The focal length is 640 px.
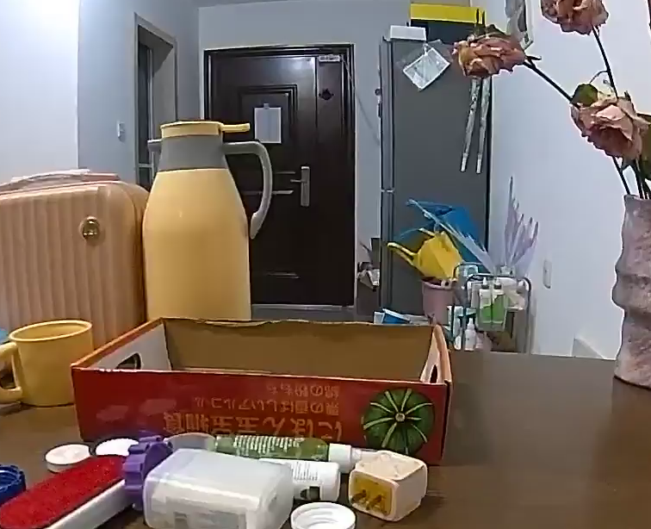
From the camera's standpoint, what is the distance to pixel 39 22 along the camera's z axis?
2.87 metres

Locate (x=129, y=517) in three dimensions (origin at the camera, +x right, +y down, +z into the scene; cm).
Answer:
(-13.7, 17.2, 40.5)

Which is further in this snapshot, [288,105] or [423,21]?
[288,105]

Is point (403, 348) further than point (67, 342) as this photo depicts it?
Yes

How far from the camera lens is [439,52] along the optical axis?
3224mm

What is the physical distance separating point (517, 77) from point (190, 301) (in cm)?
223.3

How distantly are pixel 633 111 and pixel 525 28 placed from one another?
192.8 centimetres

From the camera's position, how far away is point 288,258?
16.665 feet

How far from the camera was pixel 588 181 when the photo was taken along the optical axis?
170.4cm

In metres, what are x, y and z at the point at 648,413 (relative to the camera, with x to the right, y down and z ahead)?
(0.365, 0.146, 0.641)

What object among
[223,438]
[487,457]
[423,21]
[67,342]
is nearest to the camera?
[223,438]

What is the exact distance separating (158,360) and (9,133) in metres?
2.73

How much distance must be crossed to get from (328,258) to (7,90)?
2.81 metres

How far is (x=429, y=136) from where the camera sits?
10.757ft

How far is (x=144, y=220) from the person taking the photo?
80.8 centimetres

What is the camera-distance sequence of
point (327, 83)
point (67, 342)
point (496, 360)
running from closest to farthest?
1. point (67, 342)
2. point (496, 360)
3. point (327, 83)

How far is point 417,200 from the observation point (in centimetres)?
330.2

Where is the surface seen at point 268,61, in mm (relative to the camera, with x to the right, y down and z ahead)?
(-425, -1651, 4973)

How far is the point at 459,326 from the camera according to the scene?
2.52 meters

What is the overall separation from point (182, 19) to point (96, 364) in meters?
4.59

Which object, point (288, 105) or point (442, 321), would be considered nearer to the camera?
point (442, 321)

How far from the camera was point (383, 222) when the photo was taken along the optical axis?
3348 millimetres

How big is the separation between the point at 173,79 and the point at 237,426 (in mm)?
4302
